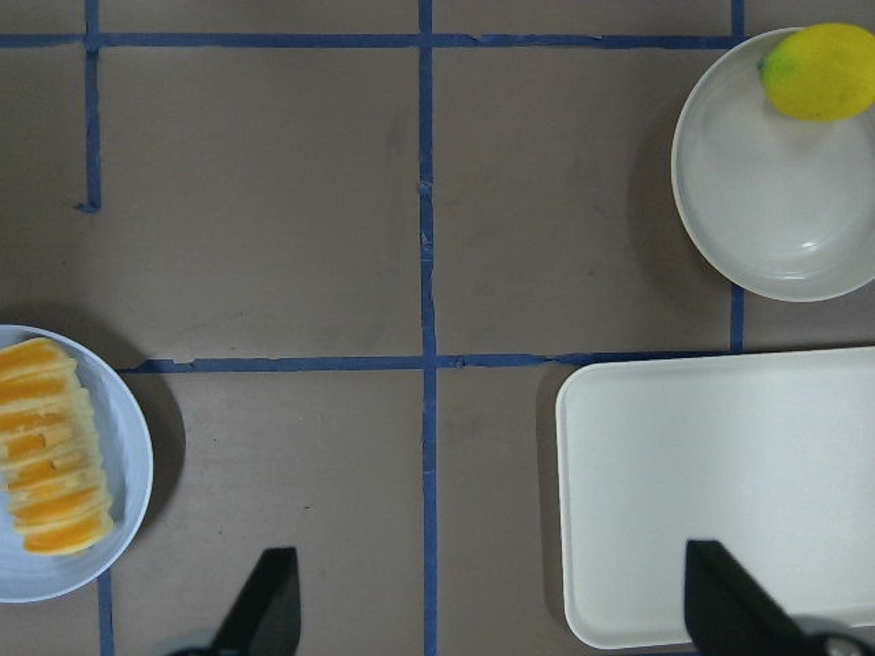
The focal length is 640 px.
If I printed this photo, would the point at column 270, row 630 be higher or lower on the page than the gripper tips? Lower.
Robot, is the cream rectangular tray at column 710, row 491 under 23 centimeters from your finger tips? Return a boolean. False
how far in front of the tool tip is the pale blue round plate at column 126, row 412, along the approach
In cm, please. About 29 centimeters.
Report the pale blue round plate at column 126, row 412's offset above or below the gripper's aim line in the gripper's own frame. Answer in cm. 3 centimeters down.
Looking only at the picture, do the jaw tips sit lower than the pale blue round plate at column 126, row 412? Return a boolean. True.
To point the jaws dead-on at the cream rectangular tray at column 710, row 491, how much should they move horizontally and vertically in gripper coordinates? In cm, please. 19 centimeters to the right / 10 centimeters down.
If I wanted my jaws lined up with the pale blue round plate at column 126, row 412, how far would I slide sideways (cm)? 24 centimeters to the left.
